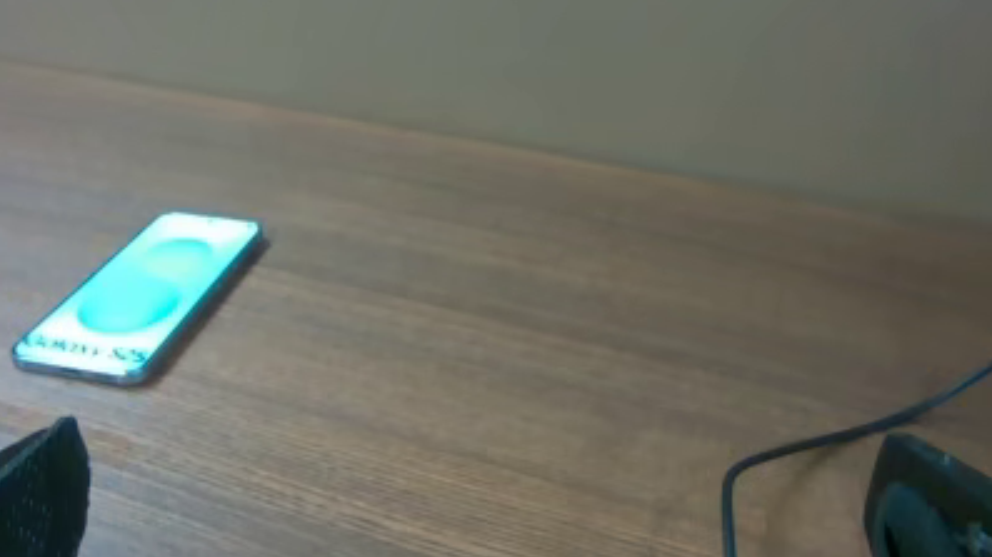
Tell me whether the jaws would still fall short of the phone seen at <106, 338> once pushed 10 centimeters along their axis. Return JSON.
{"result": true}
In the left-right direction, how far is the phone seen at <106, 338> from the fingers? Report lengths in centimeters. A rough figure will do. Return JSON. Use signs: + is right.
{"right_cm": -18}
